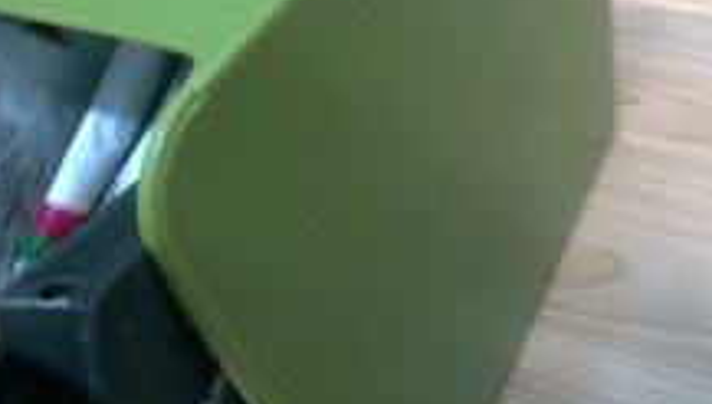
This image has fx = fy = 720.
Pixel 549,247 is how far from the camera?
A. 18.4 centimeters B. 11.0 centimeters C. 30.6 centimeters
A
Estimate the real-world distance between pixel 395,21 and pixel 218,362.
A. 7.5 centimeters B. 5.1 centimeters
B
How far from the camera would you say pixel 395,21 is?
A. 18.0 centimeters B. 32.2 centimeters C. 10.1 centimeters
C
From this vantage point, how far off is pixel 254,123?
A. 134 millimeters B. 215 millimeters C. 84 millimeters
C
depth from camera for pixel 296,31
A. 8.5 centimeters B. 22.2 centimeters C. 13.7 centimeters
A
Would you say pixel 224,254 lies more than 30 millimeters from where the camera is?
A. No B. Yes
B
